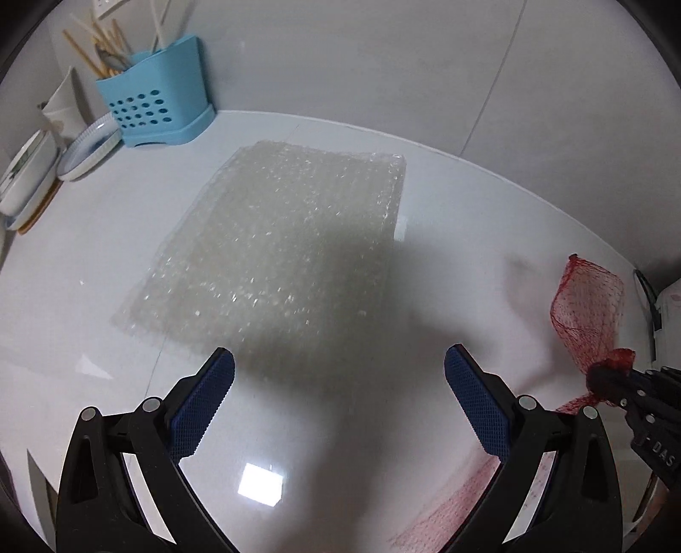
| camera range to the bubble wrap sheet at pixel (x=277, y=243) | 196 mm. |
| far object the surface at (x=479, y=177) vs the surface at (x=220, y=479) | The surface at (x=479, y=177). |
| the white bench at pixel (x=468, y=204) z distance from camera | 226 mm. |
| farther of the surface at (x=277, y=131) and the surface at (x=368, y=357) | The surface at (x=277, y=131). |
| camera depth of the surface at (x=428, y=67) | 173 mm. |
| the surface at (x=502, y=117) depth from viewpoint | 187 mm. |
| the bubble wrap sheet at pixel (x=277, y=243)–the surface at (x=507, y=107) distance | 255 mm. |
